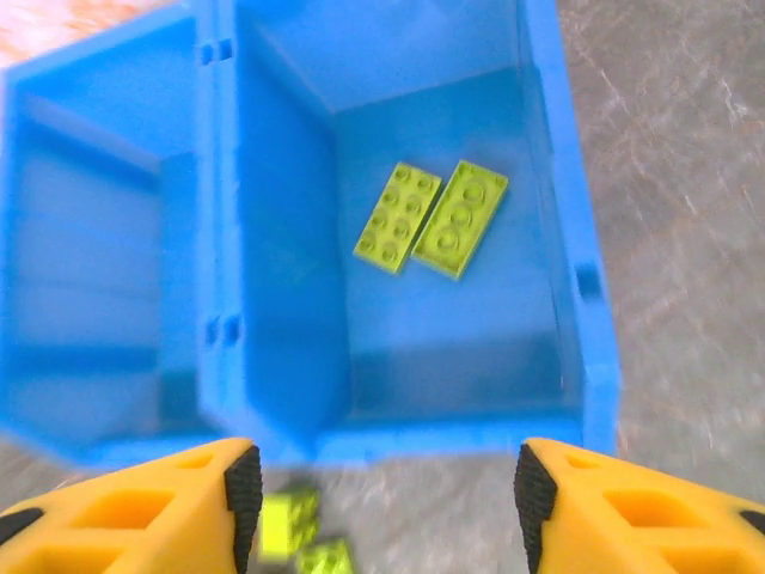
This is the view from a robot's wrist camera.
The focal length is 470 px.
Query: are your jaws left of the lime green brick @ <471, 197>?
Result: yes
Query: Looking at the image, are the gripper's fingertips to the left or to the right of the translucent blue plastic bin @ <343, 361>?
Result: right
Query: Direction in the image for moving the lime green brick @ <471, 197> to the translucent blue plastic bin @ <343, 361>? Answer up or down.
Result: down
